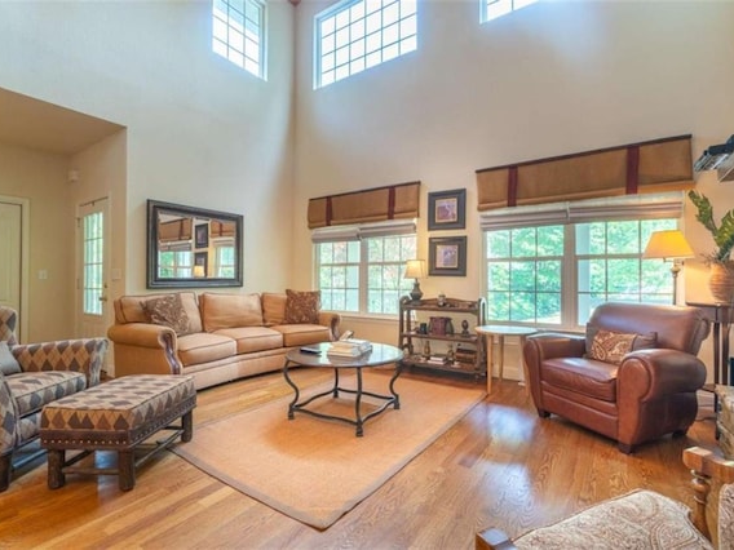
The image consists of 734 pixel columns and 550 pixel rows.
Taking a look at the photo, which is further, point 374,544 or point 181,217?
point 181,217

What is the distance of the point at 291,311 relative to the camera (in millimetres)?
4920

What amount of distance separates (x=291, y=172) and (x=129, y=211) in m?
2.43

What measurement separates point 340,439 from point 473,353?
2.01 metres

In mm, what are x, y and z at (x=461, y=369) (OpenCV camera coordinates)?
(982, 978, 3944)

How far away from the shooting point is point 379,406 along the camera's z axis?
3128 mm

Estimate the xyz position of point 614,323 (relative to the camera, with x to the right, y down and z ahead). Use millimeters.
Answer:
(1928, 377, 2959)

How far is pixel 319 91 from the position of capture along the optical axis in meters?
5.69

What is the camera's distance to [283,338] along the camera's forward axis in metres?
4.40

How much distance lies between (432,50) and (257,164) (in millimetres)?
2709

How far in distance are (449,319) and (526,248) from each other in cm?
114

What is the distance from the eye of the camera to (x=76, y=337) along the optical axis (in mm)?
4842

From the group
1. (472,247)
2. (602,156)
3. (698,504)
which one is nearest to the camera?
(698,504)

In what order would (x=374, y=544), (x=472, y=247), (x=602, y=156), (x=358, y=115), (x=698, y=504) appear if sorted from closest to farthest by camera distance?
(x=698, y=504) < (x=374, y=544) < (x=602, y=156) < (x=472, y=247) < (x=358, y=115)

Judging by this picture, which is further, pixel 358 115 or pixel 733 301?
pixel 358 115

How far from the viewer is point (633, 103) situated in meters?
3.50

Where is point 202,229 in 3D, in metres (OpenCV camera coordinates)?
(-2.01, -0.56, 4.74)

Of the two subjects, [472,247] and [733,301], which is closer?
[733,301]

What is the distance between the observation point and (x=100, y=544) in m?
1.55

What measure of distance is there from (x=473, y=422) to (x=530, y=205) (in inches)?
92.5

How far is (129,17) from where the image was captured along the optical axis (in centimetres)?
401

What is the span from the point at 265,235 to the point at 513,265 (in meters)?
3.37

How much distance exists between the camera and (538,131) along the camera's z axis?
13.0 ft
